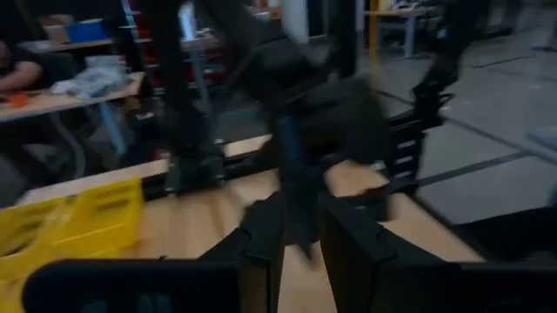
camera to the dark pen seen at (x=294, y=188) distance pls I'd say 0.3 meters.
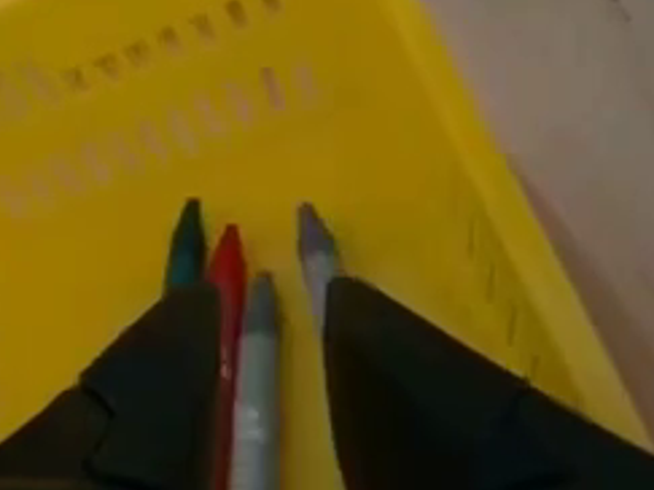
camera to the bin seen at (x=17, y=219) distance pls I'd say 0.2 meters.
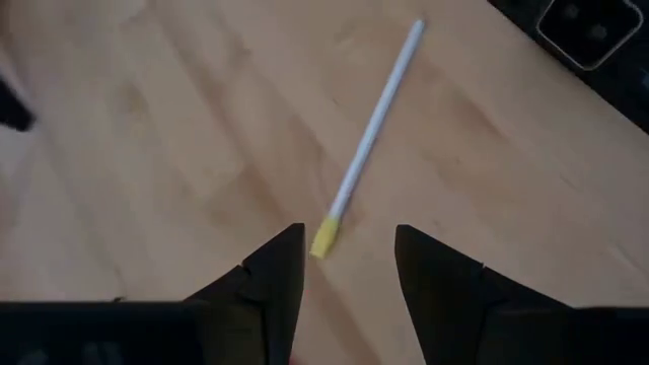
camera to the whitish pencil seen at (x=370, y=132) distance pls I'd say 0.2 meters.
